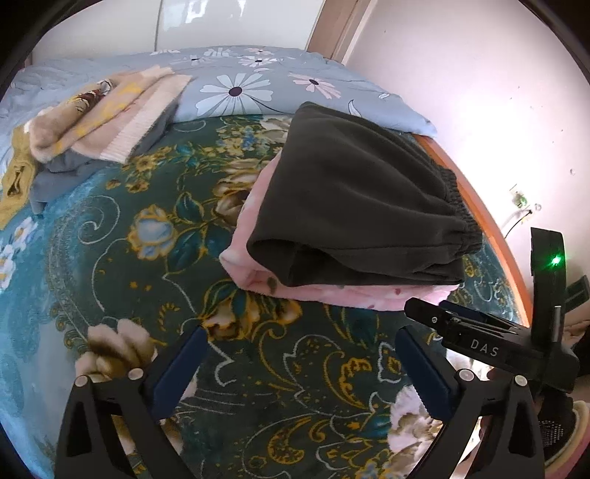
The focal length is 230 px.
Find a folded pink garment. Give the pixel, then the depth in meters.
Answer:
(332, 294), 0.211 meters

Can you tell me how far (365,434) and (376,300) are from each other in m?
0.143

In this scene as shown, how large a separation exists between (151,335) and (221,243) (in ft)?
0.398

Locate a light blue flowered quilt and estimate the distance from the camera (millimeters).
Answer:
(257, 85), 352 millimeters

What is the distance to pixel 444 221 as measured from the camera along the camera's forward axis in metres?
0.163

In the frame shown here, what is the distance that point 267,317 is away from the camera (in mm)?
207

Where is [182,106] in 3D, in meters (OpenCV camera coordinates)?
(-0.212, -0.273, 0.303)

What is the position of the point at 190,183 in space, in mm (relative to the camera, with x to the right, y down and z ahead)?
(-143, -96, 263)

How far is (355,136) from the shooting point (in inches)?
6.60

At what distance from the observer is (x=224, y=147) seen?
31.1 centimetres

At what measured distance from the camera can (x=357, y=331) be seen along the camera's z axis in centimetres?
22.2

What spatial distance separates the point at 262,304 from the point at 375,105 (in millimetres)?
583

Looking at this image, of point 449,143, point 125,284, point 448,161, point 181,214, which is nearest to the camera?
point 125,284

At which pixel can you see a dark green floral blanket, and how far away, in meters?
(147, 258), 0.202 meters

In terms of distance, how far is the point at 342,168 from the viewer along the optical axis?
14.7 cm

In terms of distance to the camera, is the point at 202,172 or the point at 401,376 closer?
the point at 401,376

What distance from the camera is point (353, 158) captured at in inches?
5.86

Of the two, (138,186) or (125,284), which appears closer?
(125,284)

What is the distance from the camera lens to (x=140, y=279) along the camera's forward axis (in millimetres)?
189

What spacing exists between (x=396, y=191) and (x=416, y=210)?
0.079ft
